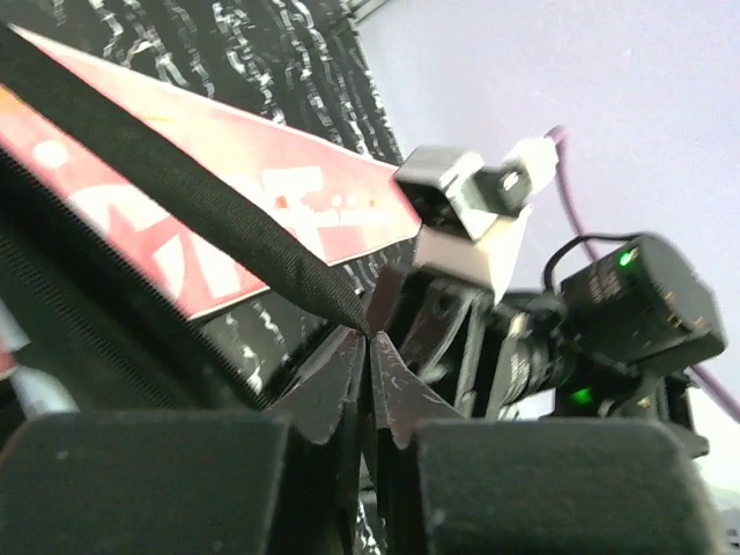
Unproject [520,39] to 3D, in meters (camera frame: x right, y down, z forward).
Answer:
(0.218, -0.354, 0.653)

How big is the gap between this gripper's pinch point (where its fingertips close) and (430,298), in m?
0.065

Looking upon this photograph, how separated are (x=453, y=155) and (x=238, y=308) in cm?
27.9

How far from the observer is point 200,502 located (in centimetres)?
3.6

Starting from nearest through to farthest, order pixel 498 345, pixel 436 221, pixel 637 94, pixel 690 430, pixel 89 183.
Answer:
pixel 690 430, pixel 498 345, pixel 436 221, pixel 89 183, pixel 637 94

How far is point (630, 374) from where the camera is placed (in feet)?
0.814

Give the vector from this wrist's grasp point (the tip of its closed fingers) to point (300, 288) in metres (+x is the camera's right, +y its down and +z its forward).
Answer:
(-0.021, -0.017, -0.006)

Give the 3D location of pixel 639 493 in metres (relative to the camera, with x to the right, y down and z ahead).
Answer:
(0.018, 0.014, 0.030)

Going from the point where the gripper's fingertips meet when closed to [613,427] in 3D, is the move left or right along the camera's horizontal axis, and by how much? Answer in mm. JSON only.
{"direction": "right", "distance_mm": 20}

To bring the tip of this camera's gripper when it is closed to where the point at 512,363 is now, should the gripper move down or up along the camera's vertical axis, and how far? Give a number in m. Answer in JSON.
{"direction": "down", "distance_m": 0.021}

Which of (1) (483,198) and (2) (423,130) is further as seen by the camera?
(2) (423,130)

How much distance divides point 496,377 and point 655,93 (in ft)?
1.934

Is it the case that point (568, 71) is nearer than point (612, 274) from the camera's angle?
No

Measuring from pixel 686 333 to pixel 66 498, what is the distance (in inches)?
9.40

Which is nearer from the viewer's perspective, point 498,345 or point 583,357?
point 498,345

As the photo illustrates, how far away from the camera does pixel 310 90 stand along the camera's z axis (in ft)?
1.897

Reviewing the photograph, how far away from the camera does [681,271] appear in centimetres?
22.1

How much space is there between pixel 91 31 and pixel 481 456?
45.9cm

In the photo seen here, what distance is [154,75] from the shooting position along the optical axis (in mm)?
402

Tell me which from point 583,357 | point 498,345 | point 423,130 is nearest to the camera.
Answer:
point 498,345

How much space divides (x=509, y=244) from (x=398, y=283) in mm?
56

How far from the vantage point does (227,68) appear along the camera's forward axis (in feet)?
1.552

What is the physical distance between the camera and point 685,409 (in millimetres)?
283

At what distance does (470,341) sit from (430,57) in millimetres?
657

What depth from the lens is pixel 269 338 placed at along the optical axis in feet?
1.441

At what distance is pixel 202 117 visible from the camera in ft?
1.291

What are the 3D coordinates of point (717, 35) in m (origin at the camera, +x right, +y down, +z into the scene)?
(0.424, -0.302, 0.549)
